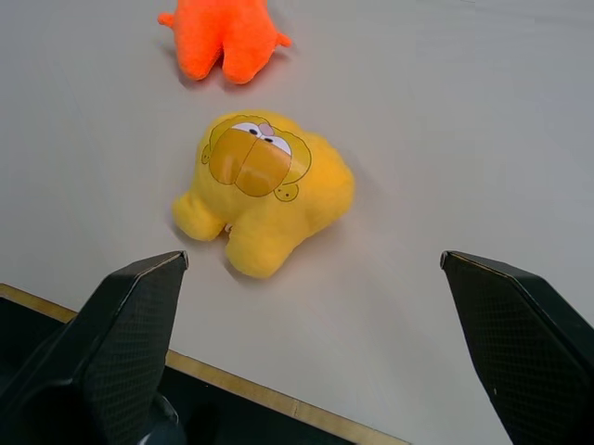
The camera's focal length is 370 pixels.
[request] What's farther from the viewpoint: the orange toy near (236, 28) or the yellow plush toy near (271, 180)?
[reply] It's the orange toy.
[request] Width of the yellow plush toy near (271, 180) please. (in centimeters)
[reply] Maybe 9.0 cm.
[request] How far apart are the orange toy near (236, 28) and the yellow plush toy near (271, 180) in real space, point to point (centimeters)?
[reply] Just about 15.7 cm.
